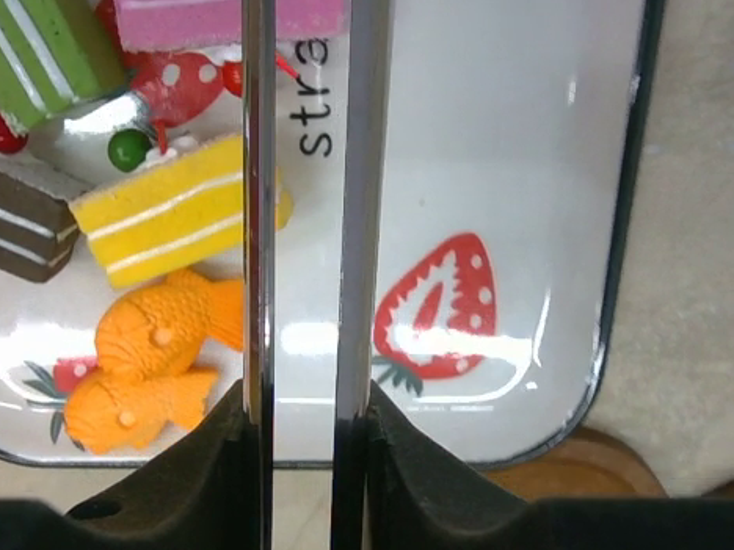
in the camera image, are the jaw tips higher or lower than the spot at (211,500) higher
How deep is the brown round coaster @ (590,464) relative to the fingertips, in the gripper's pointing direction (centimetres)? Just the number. 3.1
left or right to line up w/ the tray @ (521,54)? right
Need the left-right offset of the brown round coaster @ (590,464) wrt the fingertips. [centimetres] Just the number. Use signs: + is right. 11.6
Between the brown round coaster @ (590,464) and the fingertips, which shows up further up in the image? the fingertips
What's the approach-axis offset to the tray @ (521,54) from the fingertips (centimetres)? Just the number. 10.8
